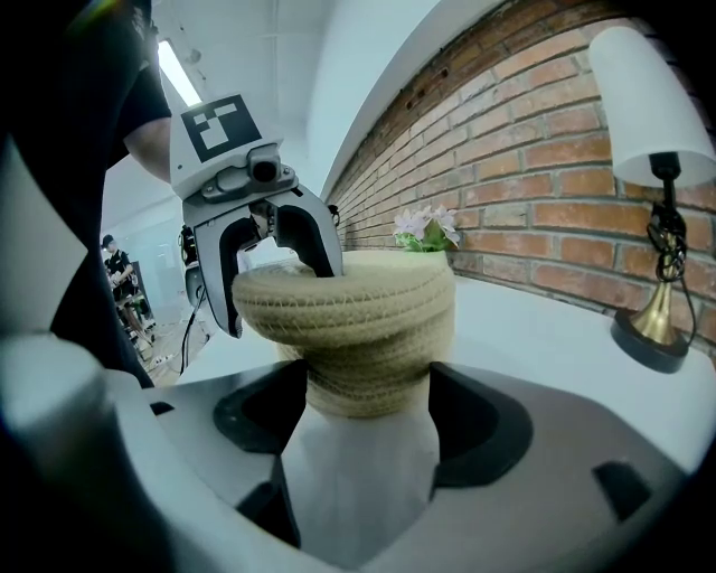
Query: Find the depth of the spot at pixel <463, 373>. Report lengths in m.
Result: Around 0.066 metres.
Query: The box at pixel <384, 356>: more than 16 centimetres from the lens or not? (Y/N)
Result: N
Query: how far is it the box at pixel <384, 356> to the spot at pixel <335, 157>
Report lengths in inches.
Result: Around 50.5 inches.
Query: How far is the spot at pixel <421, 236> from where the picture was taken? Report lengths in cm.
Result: Somewhere near 42.5 centimetres.
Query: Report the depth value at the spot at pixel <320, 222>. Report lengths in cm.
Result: Looks like 15.0 centimetres.
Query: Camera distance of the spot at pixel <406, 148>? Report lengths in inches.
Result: 21.5 inches.
